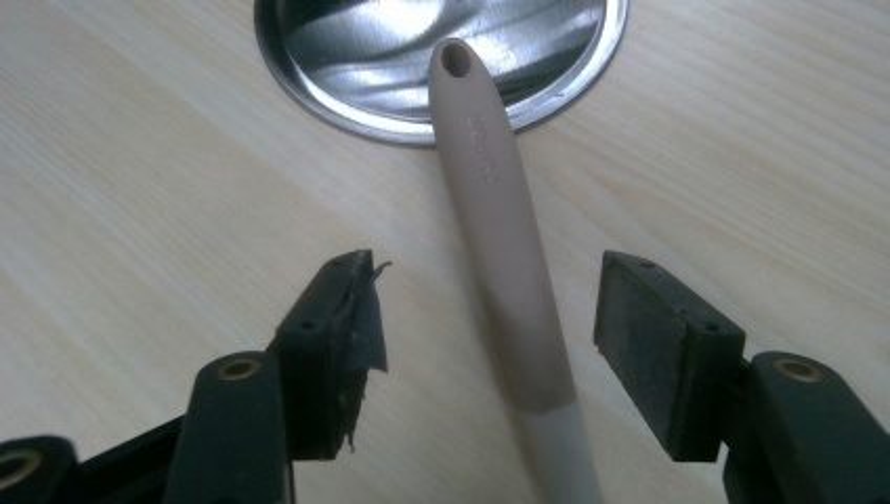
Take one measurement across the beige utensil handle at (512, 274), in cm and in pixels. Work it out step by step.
True size ≈ 2.0 cm
Edge pixels: (477, 284), (546, 265)
Size in pixels = sqrt((546 - 477)^2 + (284 - 265)^2) = 72 px
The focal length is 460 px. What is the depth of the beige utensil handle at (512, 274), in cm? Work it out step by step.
Distance from the camera = focal length * true size / size in pixels = 460 * 2.0 / 72 = 12.8 cm
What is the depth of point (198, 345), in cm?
14.3
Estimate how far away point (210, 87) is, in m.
0.178
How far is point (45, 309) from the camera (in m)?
0.150
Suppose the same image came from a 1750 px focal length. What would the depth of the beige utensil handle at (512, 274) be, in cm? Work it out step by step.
Distance from the camera = focal length * true size / size in pixels = 1750 * 2.0 / 72 = 48.6 cm
